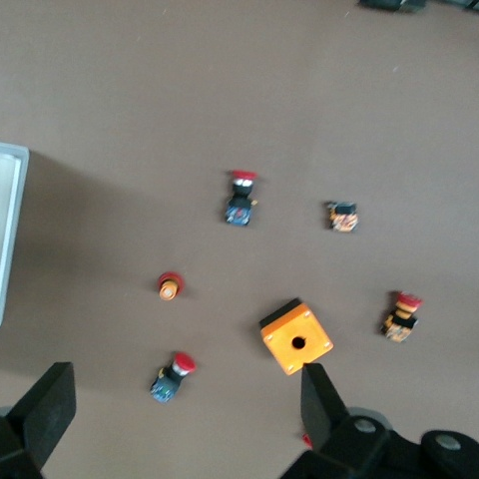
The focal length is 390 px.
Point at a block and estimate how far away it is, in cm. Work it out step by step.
Position in the image: (293, 336)
Edges: (270, 352), (317, 320)
Span in the image = √((317 − 270)² + (352 − 320)²) = 57 px
Actual span ≈ 8.2 cm
Depth = focal length × actual span / span in the image = 390 × 8.2 / 57 = 56.1 cm
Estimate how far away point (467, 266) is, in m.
0.618
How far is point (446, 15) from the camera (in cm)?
55.2
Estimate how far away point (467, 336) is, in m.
0.638
